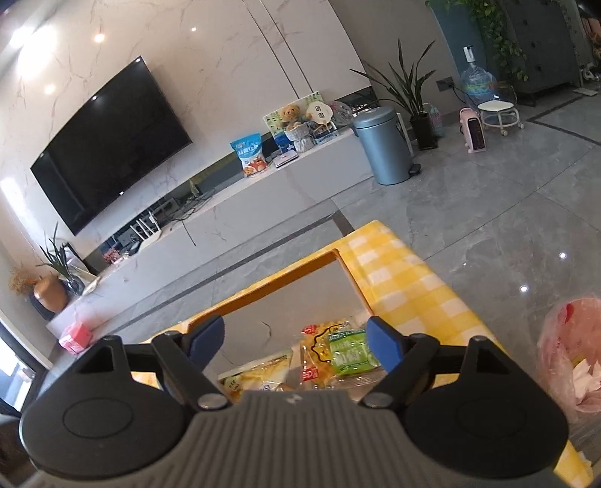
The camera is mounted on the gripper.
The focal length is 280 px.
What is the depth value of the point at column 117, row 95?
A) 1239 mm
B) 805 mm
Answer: A
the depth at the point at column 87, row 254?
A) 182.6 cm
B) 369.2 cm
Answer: A
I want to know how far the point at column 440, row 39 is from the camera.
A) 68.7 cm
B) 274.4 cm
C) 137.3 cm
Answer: C
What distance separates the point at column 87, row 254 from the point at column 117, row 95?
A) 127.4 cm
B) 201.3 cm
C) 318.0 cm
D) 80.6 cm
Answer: A
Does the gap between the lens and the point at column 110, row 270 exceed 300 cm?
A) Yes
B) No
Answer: B
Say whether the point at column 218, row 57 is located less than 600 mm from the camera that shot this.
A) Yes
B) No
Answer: B
